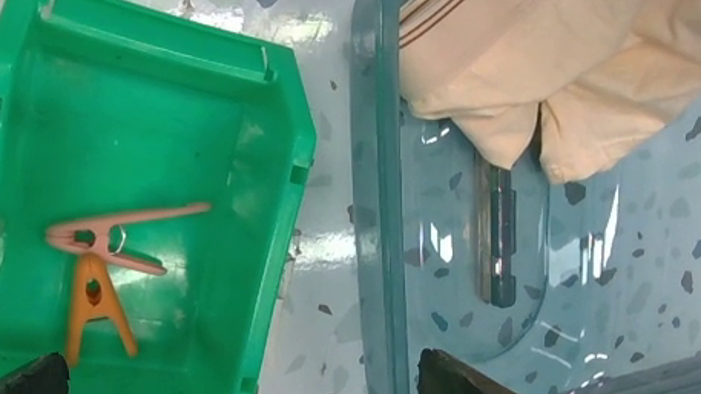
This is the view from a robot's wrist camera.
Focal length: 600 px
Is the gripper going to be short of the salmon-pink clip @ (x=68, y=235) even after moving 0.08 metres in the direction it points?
Yes

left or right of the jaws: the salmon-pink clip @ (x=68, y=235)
Relative to the end effector, the salmon-pink clip @ (x=68, y=235) falls on the left.

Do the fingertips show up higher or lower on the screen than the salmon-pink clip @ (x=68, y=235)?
The fingertips are lower in the frame.

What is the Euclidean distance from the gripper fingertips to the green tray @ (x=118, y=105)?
The green tray @ (x=118, y=105) is located 179 millimetres from the end effector's fingertips.

